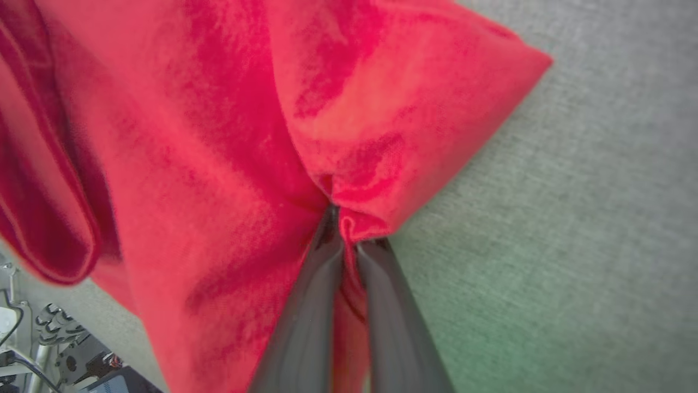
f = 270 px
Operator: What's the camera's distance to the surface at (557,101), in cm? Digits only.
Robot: 8
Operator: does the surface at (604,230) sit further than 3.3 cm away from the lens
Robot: Yes
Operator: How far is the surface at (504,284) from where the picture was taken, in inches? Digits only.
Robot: 3
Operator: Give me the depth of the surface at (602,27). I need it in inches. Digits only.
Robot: 3
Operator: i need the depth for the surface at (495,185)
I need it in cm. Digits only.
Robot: 8
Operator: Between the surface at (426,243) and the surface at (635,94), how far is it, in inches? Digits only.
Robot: 3
